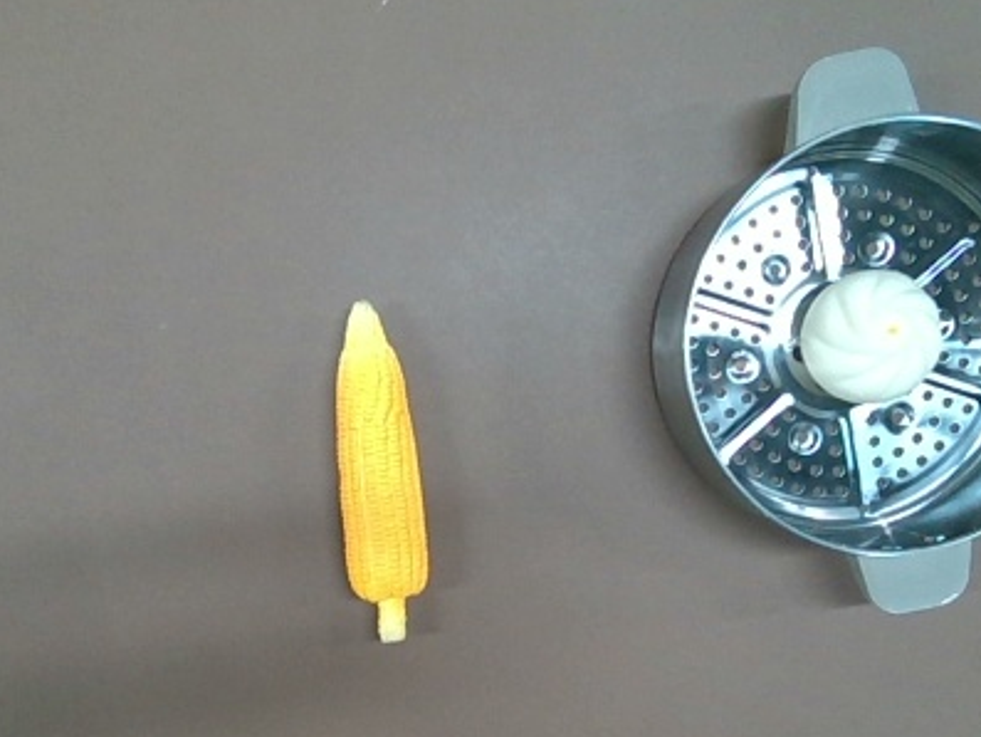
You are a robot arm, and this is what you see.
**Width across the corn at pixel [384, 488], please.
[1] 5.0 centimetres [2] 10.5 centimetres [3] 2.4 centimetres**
1

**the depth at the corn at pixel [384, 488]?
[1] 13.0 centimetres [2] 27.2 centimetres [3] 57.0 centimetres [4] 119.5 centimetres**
3

